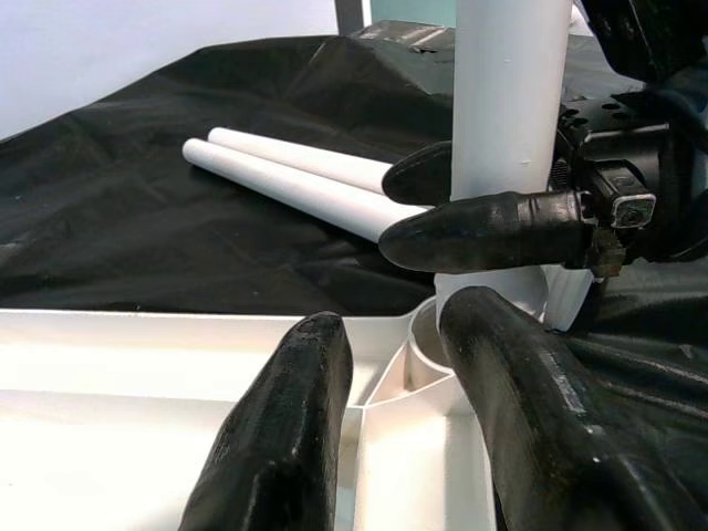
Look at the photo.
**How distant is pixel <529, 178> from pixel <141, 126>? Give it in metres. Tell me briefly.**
The 3D distance between pixel <141, 126> and pixel <529, 178> comes to 0.41 metres.

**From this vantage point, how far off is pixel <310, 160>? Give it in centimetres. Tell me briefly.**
The z-distance from the camera to pixel <310, 160> is 35 centimetres.

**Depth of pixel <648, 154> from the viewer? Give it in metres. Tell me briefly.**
Seen from the camera, pixel <648, 154> lies at a depth of 0.14 metres.

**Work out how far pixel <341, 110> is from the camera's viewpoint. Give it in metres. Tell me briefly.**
Along the camera's viewing axis, pixel <341, 110> is 0.44 metres out.

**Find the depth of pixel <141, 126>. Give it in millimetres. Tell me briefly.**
The range from the camera to pixel <141, 126> is 439 millimetres.

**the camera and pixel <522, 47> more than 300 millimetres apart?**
Nope.

